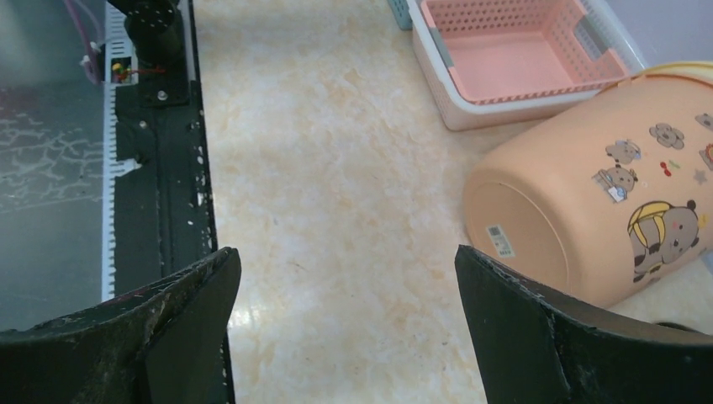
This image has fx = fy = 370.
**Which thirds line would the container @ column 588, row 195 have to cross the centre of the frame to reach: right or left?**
left

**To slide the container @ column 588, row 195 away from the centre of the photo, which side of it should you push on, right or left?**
left

